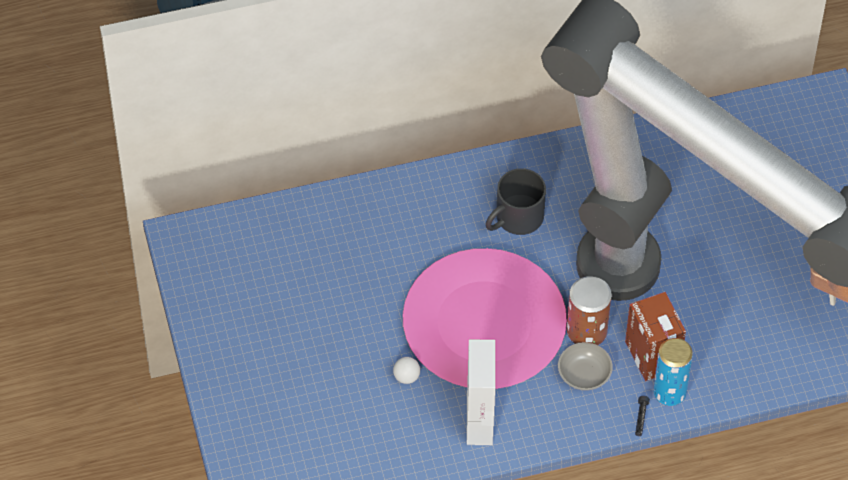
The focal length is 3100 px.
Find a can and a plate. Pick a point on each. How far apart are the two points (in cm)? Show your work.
Can: pixel (588, 311), depth ≈ 491.7 cm
Plate: pixel (484, 311), depth ≈ 504.9 cm
Offset across the image ≈ 16.3 cm
Depth offset = 504.9 - 491.7 = 13.2 cm
Distance = sqrt(offset across the image^2 + depth offset^2) = sqrt(16.3^2 + 13.2^2) = 21.0 cm
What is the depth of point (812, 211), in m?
4.593
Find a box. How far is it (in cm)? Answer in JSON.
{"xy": [480, 392], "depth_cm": 477.8}
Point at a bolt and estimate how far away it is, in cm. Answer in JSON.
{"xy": [641, 414], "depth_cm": 493.6}
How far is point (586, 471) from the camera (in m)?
5.761
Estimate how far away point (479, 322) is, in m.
5.037
